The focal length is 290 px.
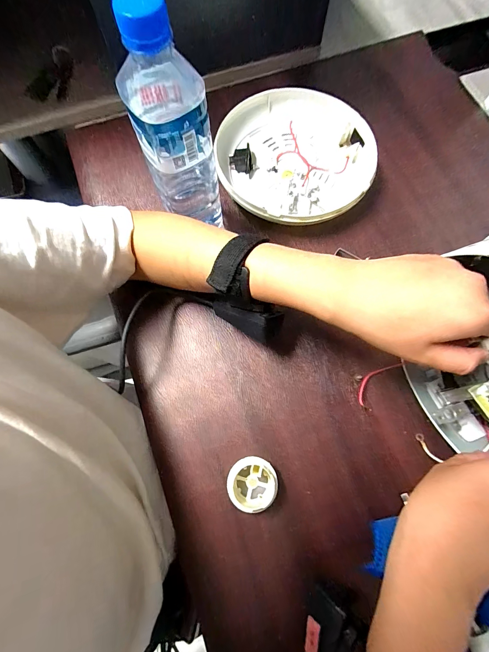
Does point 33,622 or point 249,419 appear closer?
point 33,622

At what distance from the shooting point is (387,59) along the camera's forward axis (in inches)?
18.40

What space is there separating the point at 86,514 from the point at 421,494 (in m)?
0.25

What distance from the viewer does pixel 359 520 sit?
0.932 ft

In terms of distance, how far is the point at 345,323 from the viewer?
21.1cm

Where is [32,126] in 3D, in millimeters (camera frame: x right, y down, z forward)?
(-300, -282, 412)

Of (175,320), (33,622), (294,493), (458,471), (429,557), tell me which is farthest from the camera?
(175,320)

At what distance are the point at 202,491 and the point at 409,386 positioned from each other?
25.0 centimetres

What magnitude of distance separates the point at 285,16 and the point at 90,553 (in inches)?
27.89

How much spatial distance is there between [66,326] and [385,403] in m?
0.36

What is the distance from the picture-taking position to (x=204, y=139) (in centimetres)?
25.4

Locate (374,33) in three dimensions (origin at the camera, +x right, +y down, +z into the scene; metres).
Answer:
(0.213, -0.478, 0.477)

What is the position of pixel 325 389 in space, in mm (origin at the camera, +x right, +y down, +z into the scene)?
(91, 71, 326)

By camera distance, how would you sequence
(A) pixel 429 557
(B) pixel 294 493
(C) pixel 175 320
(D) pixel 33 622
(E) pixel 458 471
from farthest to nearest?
(C) pixel 175 320
(B) pixel 294 493
(E) pixel 458 471
(A) pixel 429 557
(D) pixel 33 622

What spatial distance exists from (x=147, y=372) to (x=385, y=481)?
0.28m

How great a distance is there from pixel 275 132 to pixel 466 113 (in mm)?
309

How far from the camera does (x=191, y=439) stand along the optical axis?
31.0cm

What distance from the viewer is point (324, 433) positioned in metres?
0.31

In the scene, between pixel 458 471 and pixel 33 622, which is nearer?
pixel 33 622

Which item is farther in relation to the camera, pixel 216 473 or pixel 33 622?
pixel 216 473

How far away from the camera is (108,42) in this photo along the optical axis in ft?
1.25

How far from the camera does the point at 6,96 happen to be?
382 mm

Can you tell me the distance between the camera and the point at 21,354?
0.693ft
